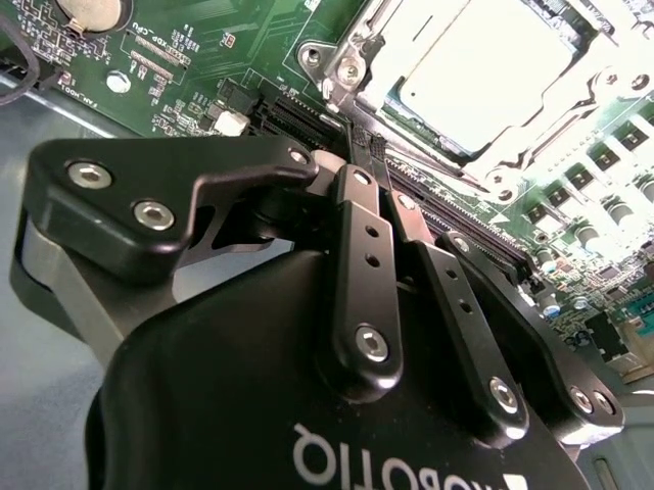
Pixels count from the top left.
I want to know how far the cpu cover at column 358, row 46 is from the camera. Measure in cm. 12.6 cm
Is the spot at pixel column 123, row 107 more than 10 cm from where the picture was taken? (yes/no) yes
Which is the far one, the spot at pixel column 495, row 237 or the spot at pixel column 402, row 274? the spot at pixel column 495, row 237
